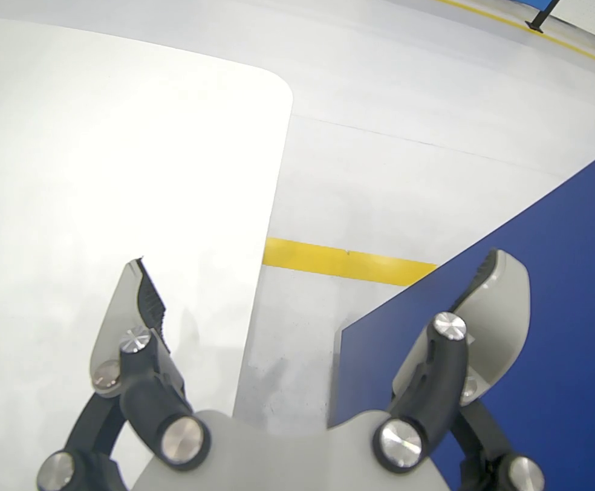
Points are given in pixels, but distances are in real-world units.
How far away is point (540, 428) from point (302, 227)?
0.85 metres

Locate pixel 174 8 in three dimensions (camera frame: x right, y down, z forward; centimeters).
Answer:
(-66.0, -126.1, 147.7)

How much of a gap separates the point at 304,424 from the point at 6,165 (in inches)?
31.08

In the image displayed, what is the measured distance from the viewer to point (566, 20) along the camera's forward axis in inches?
87.79

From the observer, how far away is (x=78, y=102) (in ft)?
0.91

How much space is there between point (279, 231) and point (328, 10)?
1.66 m

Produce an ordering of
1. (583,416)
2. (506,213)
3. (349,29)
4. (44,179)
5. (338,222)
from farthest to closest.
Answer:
(349,29) → (506,213) → (338,222) → (44,179) → (583,416)

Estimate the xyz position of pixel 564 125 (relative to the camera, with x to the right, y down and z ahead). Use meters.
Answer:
(1.625, -0.733, 1.613)

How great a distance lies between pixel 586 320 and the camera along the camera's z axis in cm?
17.3

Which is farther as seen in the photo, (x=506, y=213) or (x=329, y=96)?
(x=329, y=96)

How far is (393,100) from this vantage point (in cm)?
141.8

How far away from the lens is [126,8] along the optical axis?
1412mm

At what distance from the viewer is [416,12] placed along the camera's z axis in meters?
1.99

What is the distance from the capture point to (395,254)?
3.294ft

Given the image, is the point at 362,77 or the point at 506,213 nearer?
the point at 506,213

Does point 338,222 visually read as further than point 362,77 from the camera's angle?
No

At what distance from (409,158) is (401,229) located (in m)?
0.39

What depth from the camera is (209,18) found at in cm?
148.5

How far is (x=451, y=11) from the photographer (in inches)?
84.28

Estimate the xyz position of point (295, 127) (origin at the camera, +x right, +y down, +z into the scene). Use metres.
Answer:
(-0.012, -0.497, 1.210)

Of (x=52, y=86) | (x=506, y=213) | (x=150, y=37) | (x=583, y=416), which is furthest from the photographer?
(x=150, y=37)

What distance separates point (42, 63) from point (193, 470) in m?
0.43

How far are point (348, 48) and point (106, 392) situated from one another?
1921 millimetres
